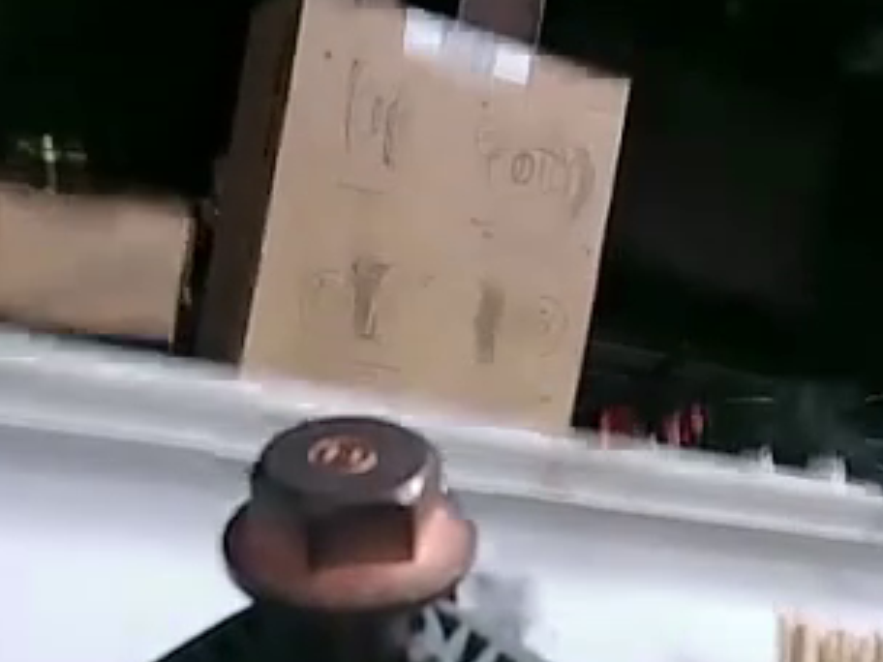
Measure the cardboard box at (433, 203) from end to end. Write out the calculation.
Real size ≈ 24.1 cm
Edge pixels: (225, 164), (602, 235)
Apparent size = √((602 - 225)² + (235 - 164)²) = 384 px
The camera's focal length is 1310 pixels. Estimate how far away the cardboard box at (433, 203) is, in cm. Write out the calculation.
Depth = focal length × real size / apparent size = 1310 × 24.1 / 384 = 82.2 cm
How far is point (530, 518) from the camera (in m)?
0.704
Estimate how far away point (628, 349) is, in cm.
111.8
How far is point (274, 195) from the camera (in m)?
0.748
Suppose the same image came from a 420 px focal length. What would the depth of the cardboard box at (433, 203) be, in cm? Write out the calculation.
Depth = focal length × real size / apparent size = 420 × 24.1 / 384 = 26.4 cm
